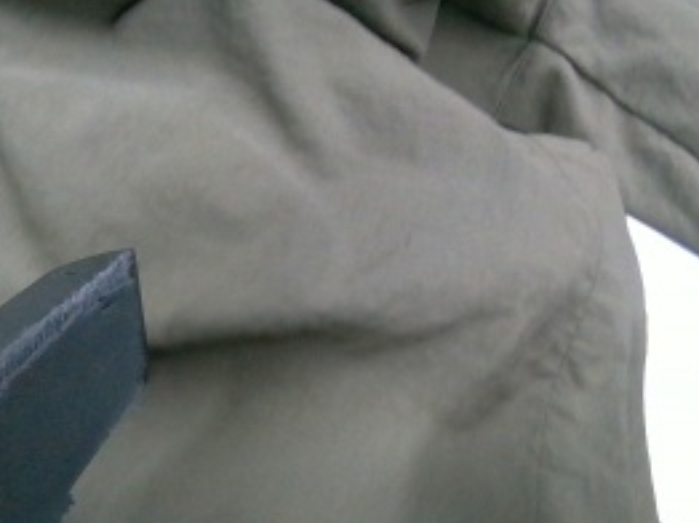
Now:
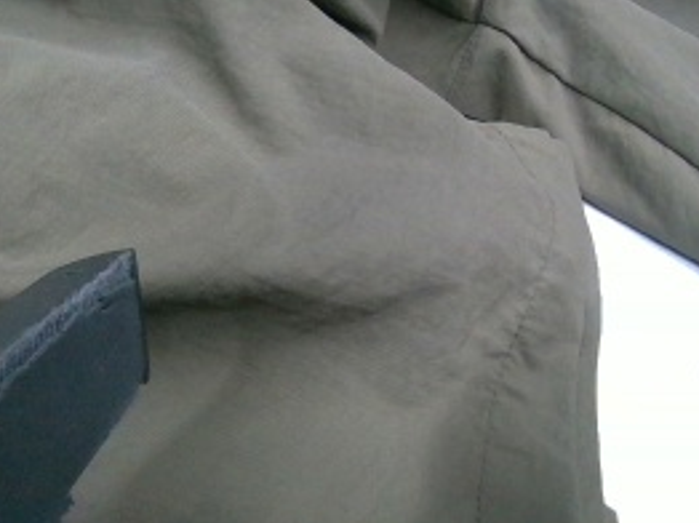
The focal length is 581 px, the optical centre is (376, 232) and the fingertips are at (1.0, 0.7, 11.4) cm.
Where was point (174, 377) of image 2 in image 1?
[232, 404]
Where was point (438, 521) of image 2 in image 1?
out of view
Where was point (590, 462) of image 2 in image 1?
[644, 482]
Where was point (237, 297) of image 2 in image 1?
[298, 333]
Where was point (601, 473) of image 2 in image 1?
[654, 492]
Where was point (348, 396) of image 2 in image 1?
[402, 419]
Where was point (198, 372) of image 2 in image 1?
[257, 399]
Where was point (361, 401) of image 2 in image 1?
[415, 424]
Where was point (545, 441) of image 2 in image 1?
[599, 462]
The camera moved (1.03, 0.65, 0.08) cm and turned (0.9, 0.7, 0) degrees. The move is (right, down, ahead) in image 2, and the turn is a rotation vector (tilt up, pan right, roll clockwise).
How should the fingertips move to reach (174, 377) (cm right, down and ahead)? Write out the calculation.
Same point in image 1: (232, 404)
Lens distortion: small
With the camera's turn undone = (232, 404) rotated by (-0.9, -0.7, 0) degrees = (224, 415)
Shift in x = 224 - 174 = 50 px
Pixels from centre = 224 - 376 = -152 px
Depth = (focal length · move right - pixels from centre · move ahead) / shift = (581 · 1.03 - (-152) · 0.08) / 50 = (598.43 - (-12.16)) / 50 = 610.59 / 50 = 12.2 cm
Right of the camera = (x - centre x) · depth / focal length = (174 - 376) · 12.2 / 581 = -4.2 cm
Down from the camera = (y - centre y) · depth / focal length = (377 - 232) · 12.2 / 581 = 3.0 cm
Offset = (right, down, depth) - fingertips = (-4.2, 3.0, 12.2) - (1.0, 0.7, 11.4) = (-5.2, 2.3, 0.8) cm
Between the fingers? no
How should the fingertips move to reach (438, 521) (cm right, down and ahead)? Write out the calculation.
Same point in image 1: out of view, so can't triangulate
Depth by eye ≈ 12.1 cm
Right of the camera = (x - centre x) · depth / focal length = (438 - 376) · 12.1 / 581 = 1.3 cm
Down from the camera = (y - centre y) · depth / focal length = (521 - 232) · 12.1 / 581 = 6.0 cm
Offset = (right, down, depth) - fingertips = (1.3, 6.0, 12.1) - (1.0, 0.7, 11.4) = (0.3, 5.3, 0.7) cm
Between the fingers? no
